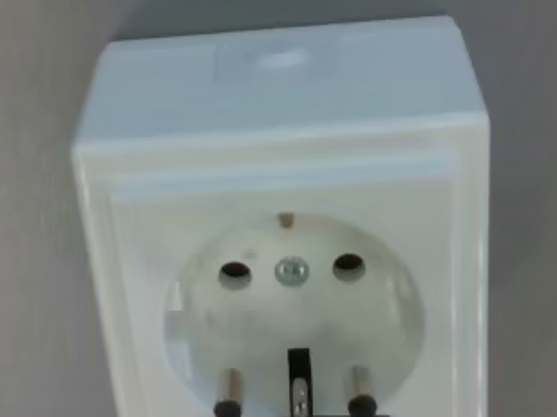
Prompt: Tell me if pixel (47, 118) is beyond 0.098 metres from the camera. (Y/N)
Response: Y

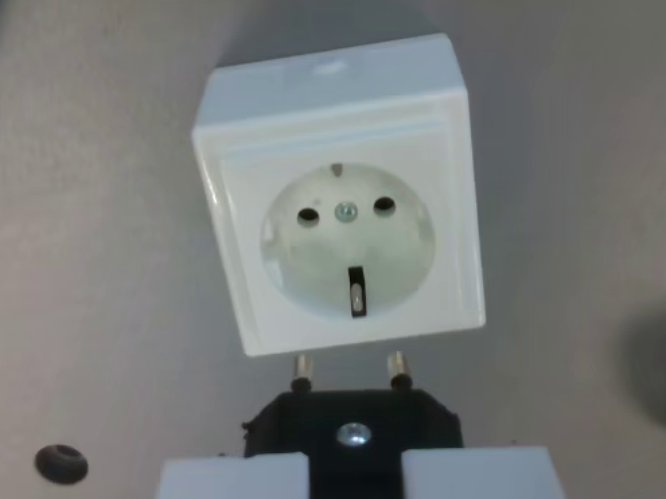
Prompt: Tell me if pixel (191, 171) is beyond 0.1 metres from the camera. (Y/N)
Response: Y

